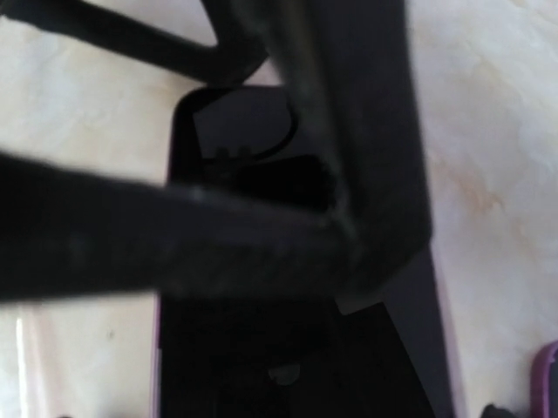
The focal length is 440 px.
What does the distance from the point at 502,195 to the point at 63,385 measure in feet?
0.453

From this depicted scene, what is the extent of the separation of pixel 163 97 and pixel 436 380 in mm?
118

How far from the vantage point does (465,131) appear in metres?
0.140

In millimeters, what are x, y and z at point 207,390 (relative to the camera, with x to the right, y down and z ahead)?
(-16, 44, 102)

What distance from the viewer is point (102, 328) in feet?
0.362

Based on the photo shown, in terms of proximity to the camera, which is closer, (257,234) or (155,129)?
(257,234)

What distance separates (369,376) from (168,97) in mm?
105

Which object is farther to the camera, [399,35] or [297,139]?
[297,139]

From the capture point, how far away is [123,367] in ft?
0.349

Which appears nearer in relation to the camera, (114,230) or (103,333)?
(114,230)

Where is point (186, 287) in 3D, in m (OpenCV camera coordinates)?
(-0.010, 0.008, 0.047)

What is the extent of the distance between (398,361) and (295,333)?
2.7 cm

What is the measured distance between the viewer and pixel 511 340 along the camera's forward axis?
0.112 m

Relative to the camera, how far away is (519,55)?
15.8 centimetres

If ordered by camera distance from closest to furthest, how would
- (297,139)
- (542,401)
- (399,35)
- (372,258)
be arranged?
(399,35)
(372,258)
(542,401)
(297,139)

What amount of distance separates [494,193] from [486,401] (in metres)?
0.063

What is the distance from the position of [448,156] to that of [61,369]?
0.129m

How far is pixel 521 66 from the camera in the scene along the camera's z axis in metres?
0.155

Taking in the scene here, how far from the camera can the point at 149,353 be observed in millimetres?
108

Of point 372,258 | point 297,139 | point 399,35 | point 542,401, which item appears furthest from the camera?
point 297,139

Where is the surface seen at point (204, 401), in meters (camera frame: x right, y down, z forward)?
(-0.017, 0.046, 0.101)

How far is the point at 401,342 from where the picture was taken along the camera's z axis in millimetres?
109

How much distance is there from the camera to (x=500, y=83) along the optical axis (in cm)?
15.0
